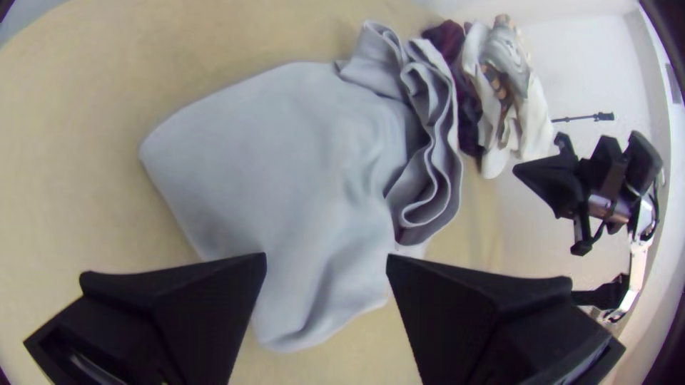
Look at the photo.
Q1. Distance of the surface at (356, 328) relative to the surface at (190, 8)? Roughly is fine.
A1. 349 mm

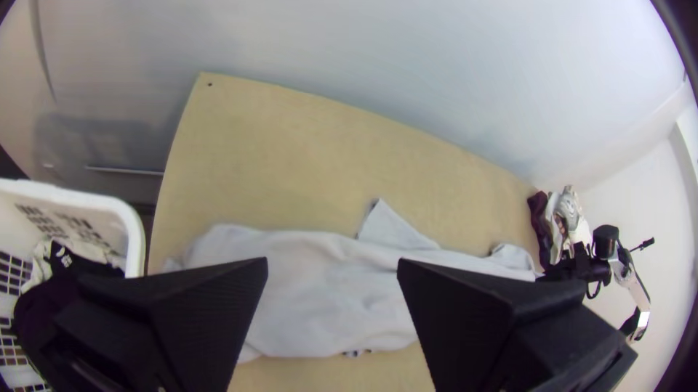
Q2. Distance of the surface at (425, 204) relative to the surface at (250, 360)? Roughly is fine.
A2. 361 mm

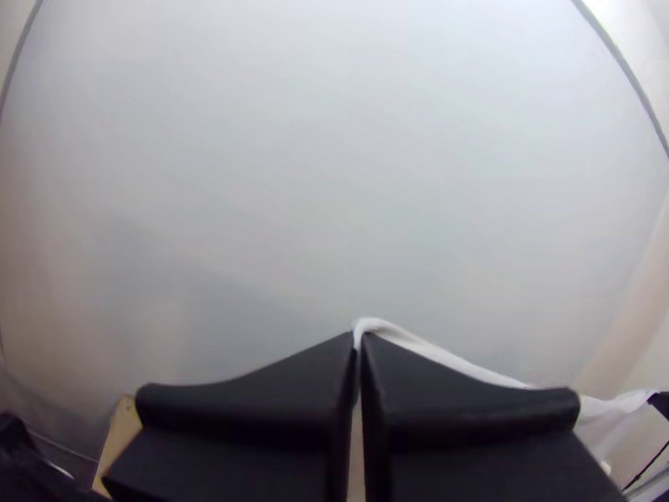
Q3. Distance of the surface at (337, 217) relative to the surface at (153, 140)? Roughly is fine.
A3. 316 mm

